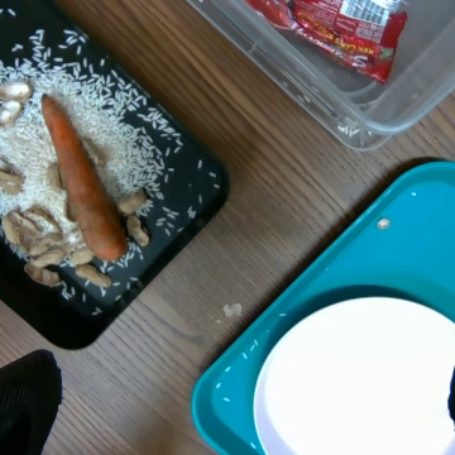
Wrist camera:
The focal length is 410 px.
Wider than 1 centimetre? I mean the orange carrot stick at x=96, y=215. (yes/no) Yes
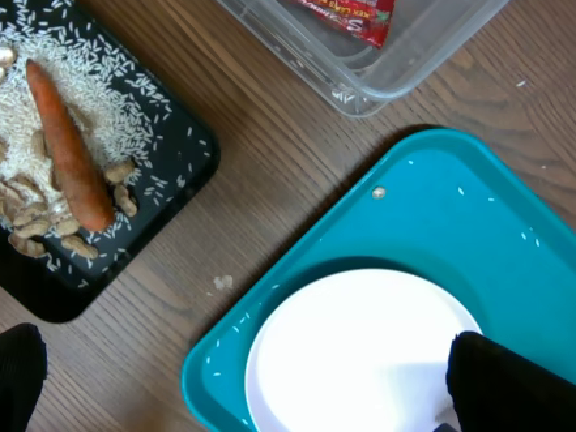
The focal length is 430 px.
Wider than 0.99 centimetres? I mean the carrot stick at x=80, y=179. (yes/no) Yes
